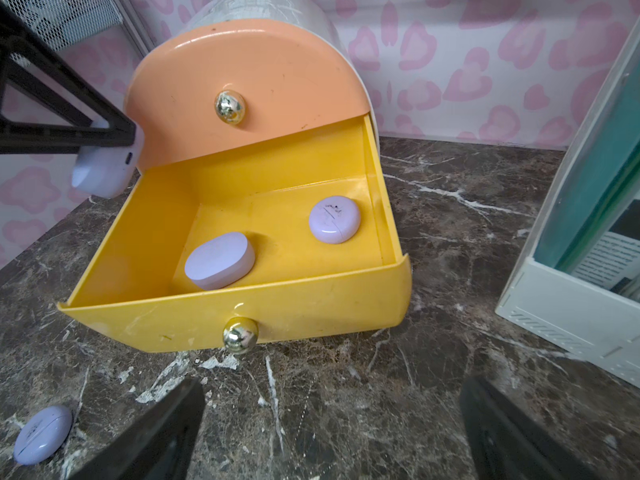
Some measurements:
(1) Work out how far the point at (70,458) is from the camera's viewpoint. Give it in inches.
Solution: 11.3 inches
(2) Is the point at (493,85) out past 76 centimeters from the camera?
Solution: no
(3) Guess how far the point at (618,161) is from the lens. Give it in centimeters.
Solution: 14.0 centimeters
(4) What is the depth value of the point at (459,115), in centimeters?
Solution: 46.3 centimeters
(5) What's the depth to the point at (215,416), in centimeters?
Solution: 28.0 centimeters
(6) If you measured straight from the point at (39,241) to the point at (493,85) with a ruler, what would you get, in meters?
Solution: 0.863 meters
